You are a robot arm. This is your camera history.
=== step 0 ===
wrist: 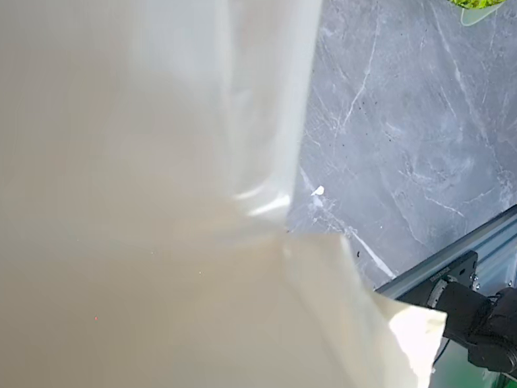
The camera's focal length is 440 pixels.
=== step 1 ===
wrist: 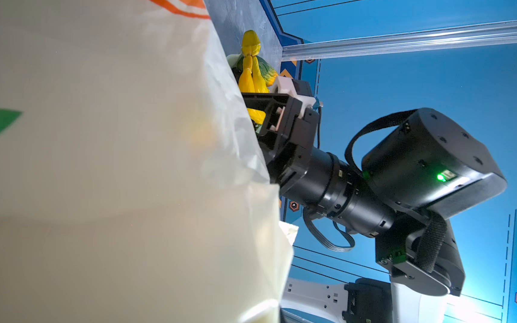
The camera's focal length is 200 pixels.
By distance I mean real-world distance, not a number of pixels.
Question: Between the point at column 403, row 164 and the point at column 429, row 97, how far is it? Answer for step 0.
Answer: 3 in

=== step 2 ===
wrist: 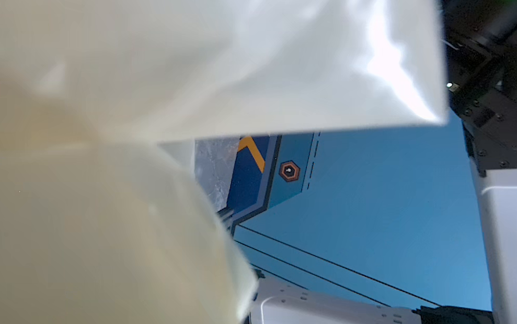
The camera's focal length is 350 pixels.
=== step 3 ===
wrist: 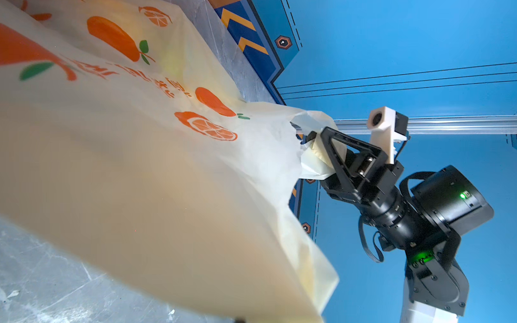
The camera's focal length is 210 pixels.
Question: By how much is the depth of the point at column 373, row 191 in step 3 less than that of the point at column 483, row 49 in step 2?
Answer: 4 in

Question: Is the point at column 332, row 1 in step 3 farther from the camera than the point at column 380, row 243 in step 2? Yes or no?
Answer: no

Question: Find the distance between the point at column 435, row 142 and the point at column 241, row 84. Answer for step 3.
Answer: 28 in

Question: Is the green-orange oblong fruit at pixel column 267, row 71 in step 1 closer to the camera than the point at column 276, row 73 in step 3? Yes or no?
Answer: yes

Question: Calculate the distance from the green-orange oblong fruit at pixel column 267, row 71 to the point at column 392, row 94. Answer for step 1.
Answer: 21 in

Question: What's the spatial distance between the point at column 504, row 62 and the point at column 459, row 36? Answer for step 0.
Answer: 5 in

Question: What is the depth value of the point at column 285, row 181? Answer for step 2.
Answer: 35 in

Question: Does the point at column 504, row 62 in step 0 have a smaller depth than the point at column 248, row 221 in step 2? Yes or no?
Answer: yes

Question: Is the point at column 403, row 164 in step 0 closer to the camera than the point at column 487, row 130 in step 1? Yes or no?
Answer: yes

